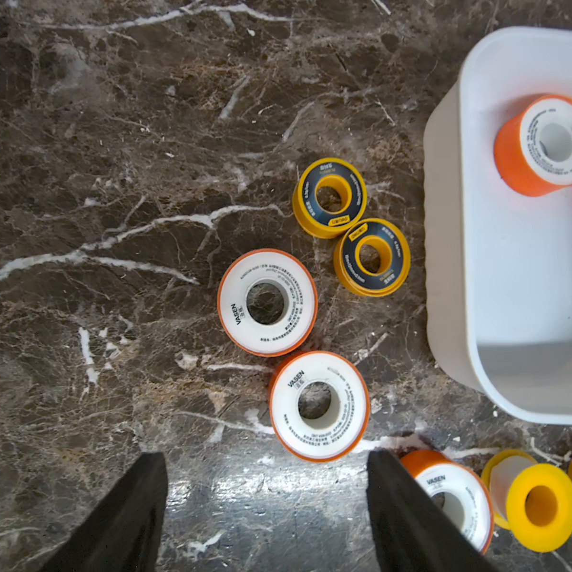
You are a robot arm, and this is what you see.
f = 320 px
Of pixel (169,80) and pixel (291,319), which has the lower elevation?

pixel (169,80)

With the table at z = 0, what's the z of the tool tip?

15.2 centimeters

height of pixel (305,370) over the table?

2.2 centimeters

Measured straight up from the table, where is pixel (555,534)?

2.5 centimeters

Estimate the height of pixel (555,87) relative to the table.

3.2 centimeters

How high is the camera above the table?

25.1 centimeters

